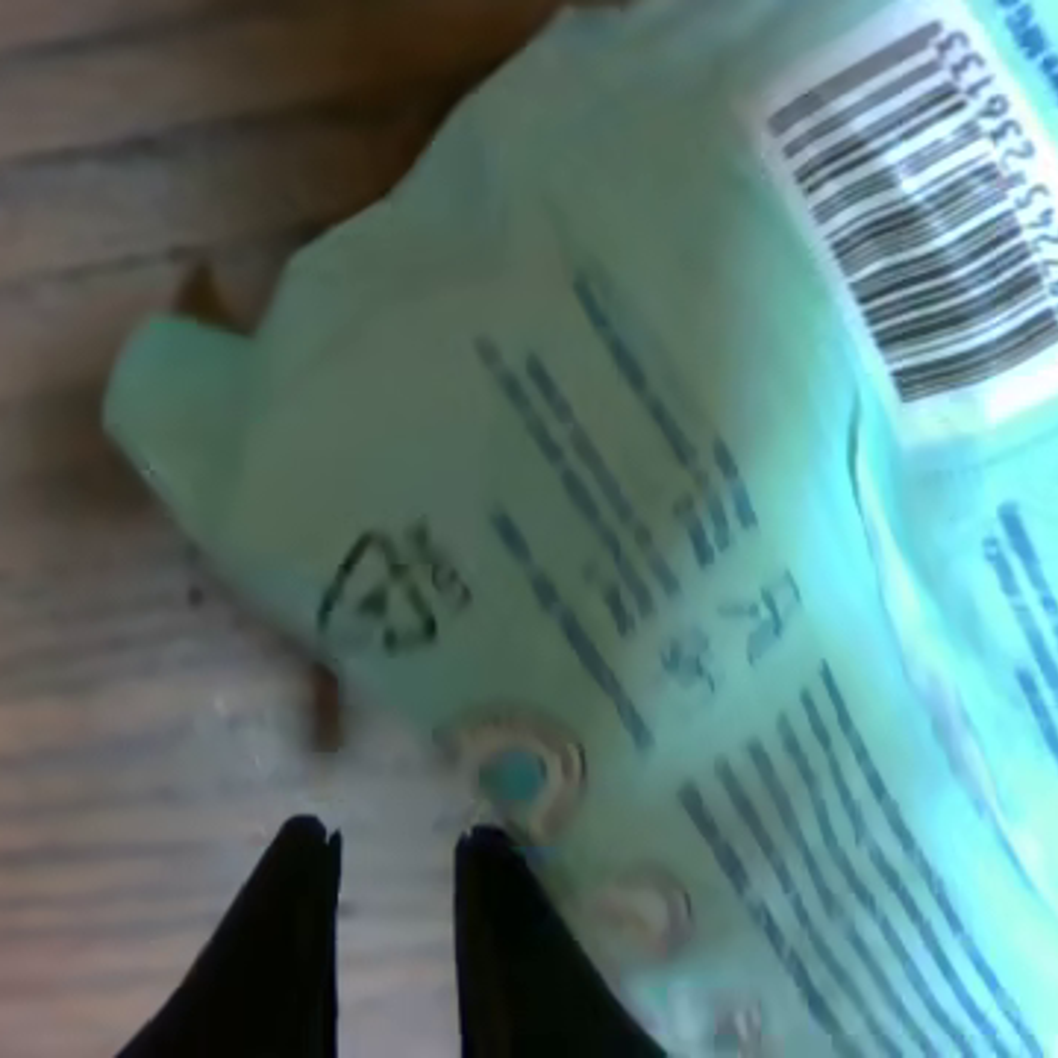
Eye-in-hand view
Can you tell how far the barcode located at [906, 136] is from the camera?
7.7 centimeters
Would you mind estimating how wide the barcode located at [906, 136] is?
1.9 centimeters
